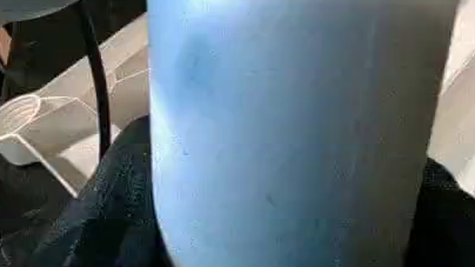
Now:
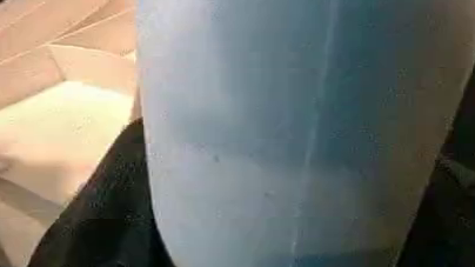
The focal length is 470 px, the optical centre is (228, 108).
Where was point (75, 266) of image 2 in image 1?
on the gripper
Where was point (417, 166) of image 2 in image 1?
on the gripper
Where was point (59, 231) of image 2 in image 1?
on the gripper
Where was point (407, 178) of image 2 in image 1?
on the gripper
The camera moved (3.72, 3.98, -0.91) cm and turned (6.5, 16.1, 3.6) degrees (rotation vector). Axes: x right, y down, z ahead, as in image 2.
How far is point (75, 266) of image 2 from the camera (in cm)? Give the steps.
In image 1: it moves with the camera, so can't triangulate
Depth by eye ≈ 6.1 cm
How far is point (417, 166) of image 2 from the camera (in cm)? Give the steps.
In image 1: it moves with the camera, so can't triangulate
Depth by eye ≈ 6.0 cm
